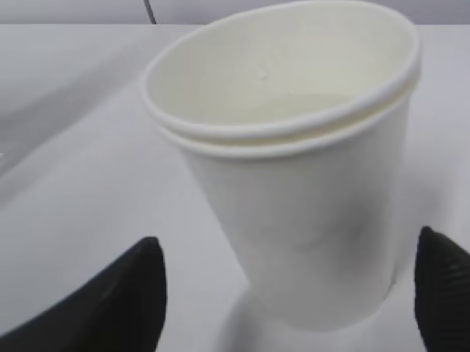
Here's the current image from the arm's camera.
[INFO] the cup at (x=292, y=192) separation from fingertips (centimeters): 2.3
